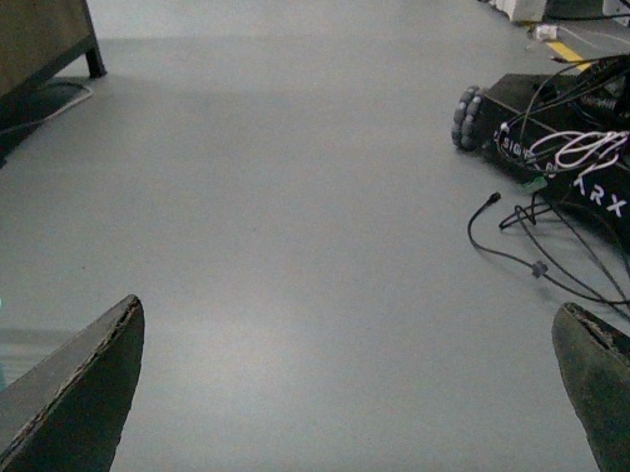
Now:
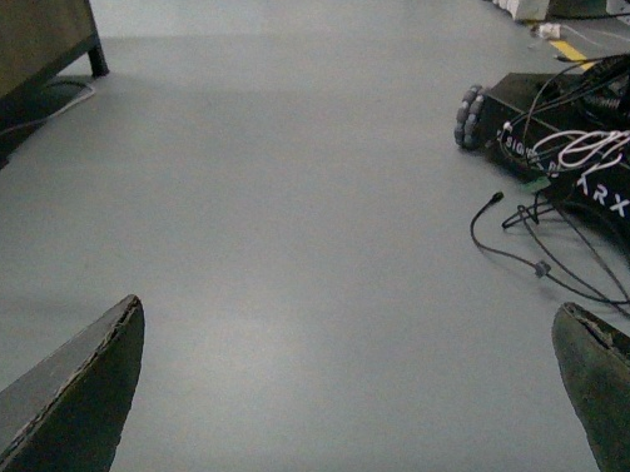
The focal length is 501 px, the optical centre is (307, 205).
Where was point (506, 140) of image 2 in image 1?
[503, 141]
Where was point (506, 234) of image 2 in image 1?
[503, 235]
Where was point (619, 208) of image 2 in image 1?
[616, 208]
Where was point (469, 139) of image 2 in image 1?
[466, 140]
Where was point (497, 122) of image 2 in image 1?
[494, 122]
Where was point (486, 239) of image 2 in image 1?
[484, 240]
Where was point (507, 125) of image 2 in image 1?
[504, 126]
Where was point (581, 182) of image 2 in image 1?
[578, 182]
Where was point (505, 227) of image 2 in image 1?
[502, 227]
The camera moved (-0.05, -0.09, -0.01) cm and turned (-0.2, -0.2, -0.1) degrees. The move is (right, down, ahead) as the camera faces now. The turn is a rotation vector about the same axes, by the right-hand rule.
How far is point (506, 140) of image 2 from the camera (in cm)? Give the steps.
Match in image 1: (503, 141)
Lens distortion: small
Without the rotation = (503, 141) rotated by (0.2, 0.2, 0.1) degrees = (505, 139)
Shift in x = 505 - 506 = -1 px, too small to triangulate
Depth ~ 101.0 cm
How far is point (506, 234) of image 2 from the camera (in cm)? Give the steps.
Match in image 1: (503, 235)
Lens distortion: small
Without the rotation = (503, 235) rotated by (0.2, 0.2, 0.1) degrees = (505, 234)
Shift in x = 505 - 506 = -1 px, too small to triangulate
Depth ~ 91.5 cm
